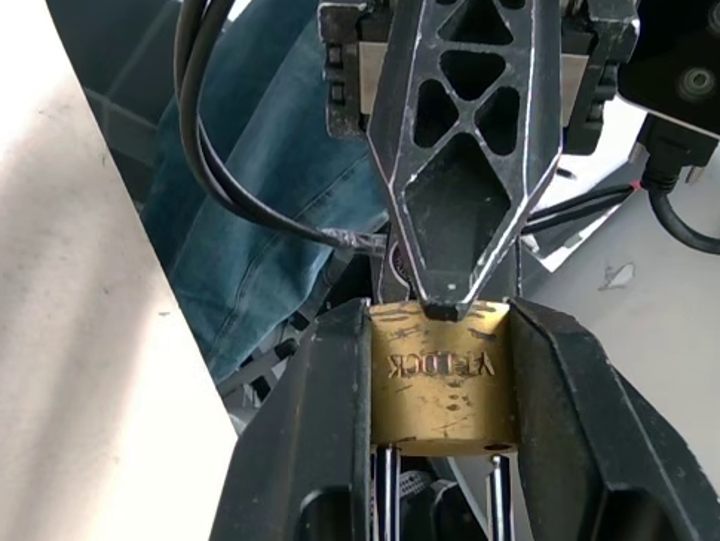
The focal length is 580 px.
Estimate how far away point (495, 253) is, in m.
0.09
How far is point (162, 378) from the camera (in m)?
0.21
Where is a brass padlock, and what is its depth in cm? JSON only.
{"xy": [444, 387], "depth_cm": 8.8}
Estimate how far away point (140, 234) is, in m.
0.25
